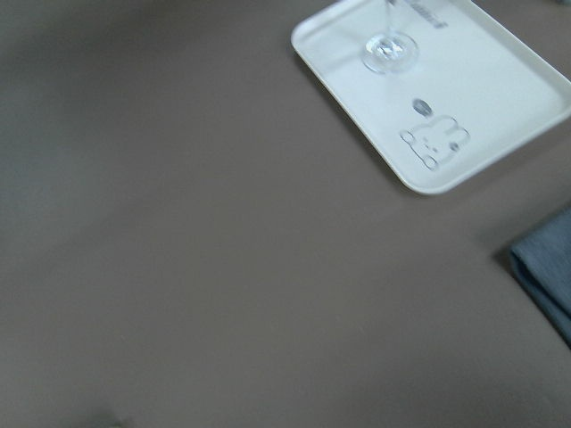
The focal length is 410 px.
Query: distance from the spot at pixel <259, 135> to the spot at pixel <199, 126>?
[a] 3.4 inches
[b] 0.9 inches
[c] 6.5 inches
[d] 1.7 inches
Result: [a] 3.4 inches
Query: the spot at pixel <199, 126> vs the spot at pixel <79, 348>, which is further away
[a] the spot at pixel <199, 126>
[b] the spot at pixel <79, 348>
Result: [a] the spot at pixel <199, 126>
Query: What's the camera's distance to the spot at pixel <259, 135>?
[a] 13.9 inches
[b] 20.3 inches
Result: [b] 20.3 inches
Query: the depth at the spot at pixel <58, 241>?
[a] 43.6 inches
[b] 20.1 inches
[c] 94.5 inches
[d] 9.3 inches
Result: [b] 20.1 inches
